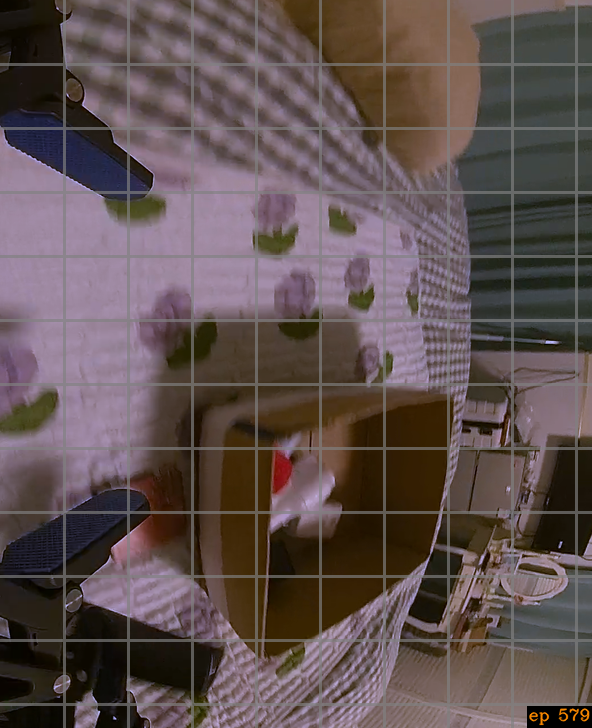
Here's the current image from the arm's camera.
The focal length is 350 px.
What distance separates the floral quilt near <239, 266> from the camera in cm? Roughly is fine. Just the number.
25
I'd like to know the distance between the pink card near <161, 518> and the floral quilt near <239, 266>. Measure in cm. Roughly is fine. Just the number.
20
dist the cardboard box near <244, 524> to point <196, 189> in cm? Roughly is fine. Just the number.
20
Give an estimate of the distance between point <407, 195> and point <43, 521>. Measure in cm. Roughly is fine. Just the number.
47
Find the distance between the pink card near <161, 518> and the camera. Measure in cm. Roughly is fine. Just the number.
24
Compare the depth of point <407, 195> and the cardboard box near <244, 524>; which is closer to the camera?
cardboard box near <244, 524>
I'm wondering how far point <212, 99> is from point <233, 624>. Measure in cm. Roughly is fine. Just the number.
35
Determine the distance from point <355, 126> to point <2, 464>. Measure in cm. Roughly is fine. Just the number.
34
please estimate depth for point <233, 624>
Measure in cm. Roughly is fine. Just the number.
22
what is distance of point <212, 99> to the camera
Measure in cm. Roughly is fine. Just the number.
14
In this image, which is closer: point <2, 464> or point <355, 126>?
point <2, 464>
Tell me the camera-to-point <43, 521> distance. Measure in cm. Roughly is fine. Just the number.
17
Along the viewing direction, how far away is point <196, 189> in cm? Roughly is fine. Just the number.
17
